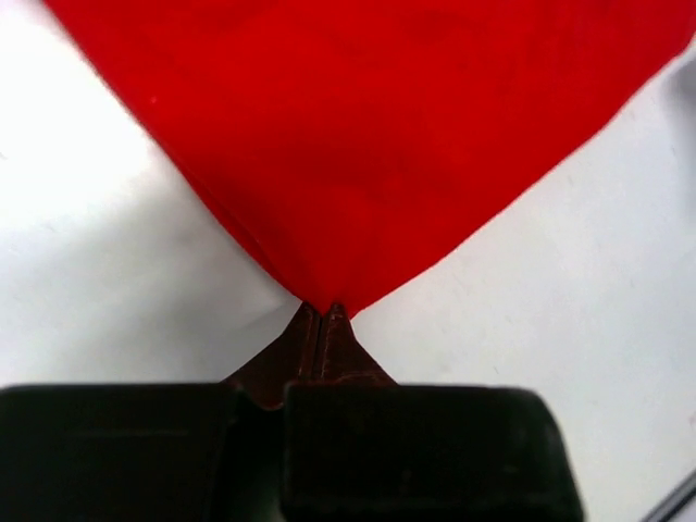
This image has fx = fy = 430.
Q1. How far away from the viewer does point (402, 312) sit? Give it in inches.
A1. 6.9 inches

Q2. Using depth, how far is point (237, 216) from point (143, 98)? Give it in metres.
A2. 0.043 metres

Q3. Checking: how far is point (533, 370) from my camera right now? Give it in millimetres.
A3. 211 millimetres

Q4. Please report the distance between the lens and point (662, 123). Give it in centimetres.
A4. 20.5 centimetres

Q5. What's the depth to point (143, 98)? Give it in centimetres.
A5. 12.1 centimetres

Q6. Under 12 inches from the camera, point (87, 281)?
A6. Yes

